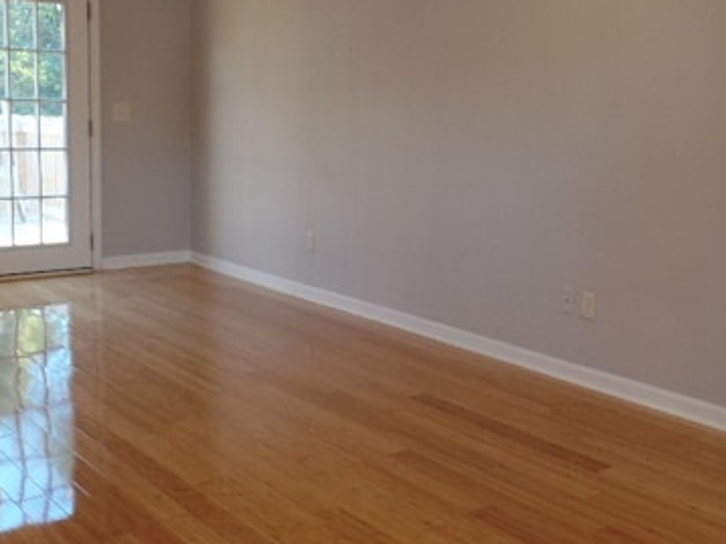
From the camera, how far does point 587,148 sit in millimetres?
3855

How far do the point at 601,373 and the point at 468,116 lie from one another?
1462mm

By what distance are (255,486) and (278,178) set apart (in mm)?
3267

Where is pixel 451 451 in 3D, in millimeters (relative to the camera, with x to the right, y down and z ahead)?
(330, 663, 3214)

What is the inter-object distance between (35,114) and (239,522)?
4.36 m

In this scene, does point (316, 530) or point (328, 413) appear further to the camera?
point (328, 413)

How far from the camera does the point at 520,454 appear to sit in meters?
3.20

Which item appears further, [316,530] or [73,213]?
[73,213]

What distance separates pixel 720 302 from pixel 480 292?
133cm

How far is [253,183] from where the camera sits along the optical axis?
20.1 ft

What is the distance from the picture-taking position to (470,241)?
4508 mm

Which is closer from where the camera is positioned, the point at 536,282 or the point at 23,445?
the point at 23,445

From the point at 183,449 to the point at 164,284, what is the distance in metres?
3.05

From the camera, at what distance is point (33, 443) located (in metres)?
3.21

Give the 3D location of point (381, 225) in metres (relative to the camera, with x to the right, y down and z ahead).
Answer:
(0.11, -0.28, 5.07)

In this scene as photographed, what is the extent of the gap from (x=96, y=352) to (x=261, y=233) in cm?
196

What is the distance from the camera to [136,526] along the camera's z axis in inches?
103

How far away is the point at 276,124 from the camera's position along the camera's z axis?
19.2 ft

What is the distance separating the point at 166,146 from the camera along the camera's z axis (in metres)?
6.73

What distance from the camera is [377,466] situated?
308 centimetres

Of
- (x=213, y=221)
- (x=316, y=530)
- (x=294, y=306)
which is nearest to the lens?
(x=316, y=530)

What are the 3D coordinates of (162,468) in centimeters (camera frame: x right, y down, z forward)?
(-69, 67, 302)

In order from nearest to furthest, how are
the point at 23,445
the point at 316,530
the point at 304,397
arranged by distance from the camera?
the point at 316,530, the point at 23,445, the point at 304,397
